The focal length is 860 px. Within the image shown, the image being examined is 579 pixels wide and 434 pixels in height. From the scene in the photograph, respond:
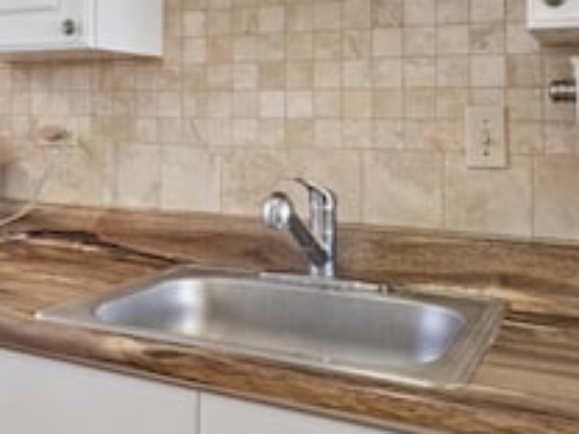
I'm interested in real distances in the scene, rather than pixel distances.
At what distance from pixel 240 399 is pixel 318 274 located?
22.0 inches

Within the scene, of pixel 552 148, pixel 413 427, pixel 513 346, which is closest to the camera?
pixel 413 427

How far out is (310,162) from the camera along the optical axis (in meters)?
1.82

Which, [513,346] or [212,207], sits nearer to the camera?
[513,346]

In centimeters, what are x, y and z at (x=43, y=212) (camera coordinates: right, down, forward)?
(-59, -1, 203)

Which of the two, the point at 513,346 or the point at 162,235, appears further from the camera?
the point at 162,235

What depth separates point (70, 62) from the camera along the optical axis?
199 cm

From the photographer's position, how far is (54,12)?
5.44 feet

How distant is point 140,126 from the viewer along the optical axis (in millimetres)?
1948

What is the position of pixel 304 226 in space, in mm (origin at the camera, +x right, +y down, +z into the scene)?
(21, 15, 1736)

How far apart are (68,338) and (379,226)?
0.73m

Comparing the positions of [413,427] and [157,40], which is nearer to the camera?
[413,427]

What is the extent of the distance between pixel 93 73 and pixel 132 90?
11 centimetres

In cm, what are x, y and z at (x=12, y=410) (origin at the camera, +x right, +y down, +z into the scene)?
(-44, 30, 134)

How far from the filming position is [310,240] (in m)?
1.73

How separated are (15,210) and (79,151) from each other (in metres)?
0.23

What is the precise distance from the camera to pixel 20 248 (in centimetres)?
195

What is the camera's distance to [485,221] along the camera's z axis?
1.73 meters

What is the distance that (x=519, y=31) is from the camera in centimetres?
166

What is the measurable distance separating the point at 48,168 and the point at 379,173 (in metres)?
0.80

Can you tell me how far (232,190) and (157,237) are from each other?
7.8 inches

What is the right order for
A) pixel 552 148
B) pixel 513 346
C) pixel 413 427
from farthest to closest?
pixel 552 148 → pixel 513 346 → pixel 413 427

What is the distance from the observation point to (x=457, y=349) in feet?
4.32
